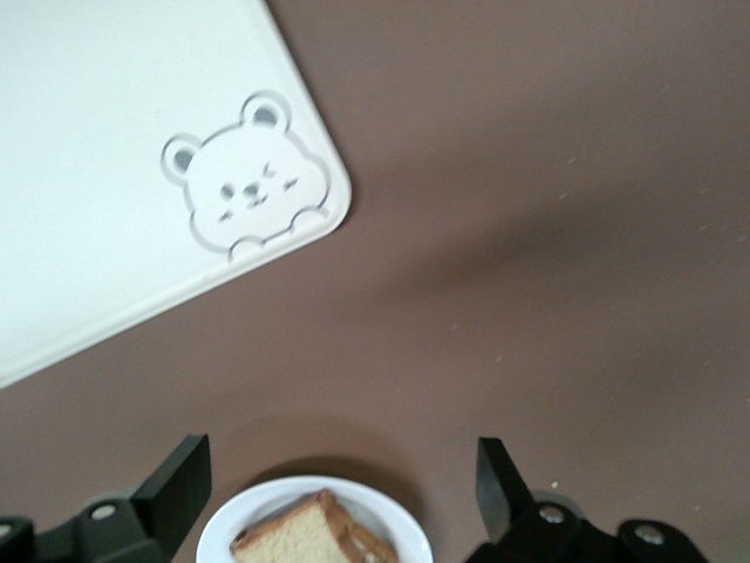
Q1. How far the fingers are from the plate located at (234, 529), in cm? Roughly is fine. Answer in JSON.
A1. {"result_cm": 34}

Q2. How far is it from the fingertips to the slice located at (294, 542), in cm? Roughly is fine. Answer in JSON.
A2. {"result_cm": 30}

